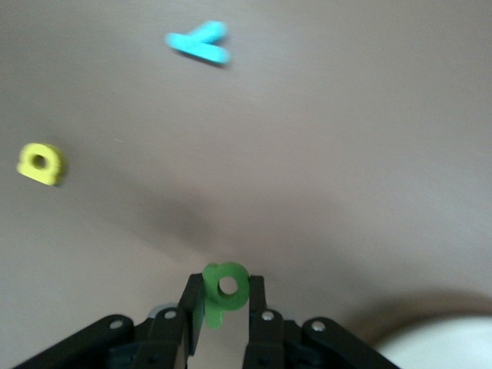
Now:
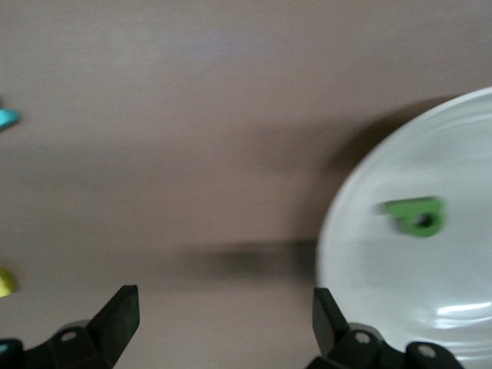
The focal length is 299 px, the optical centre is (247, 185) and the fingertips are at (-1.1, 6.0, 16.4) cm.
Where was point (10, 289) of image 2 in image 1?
[55, 181]
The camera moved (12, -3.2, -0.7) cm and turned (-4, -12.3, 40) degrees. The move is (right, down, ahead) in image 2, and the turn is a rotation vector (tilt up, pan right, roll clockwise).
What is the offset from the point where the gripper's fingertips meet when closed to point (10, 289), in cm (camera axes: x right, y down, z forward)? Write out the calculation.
Same point in image 1: (55, 181)
Lens distortion: small
Without the rotation = (55, 181) rotated by (4, 12.3, -40) degrees = (163, 254)
Disparity in x = 163 − 10 = 153 px
Pixels from centre = 163 − 247 = -84 px
Depth = (focal length × move right − pixels from centre × move ahead) / disparity = (299 × 12 − (-84) × (-0.7)) / 153 = (3588 − 58.8) / 153 = 3529.2 / 153 = 23.1 cm
Right of the camera ≈ -18.6 cm
Down from the camera ≈ 8.1 cm
Offset = (right, down, depth) − fingertips = (-18.6, 8.1, 23.1) − (-1.1, 6.0, 16.4) = (-17.5, 2.1, 6.7) cm
Between the fingers? no
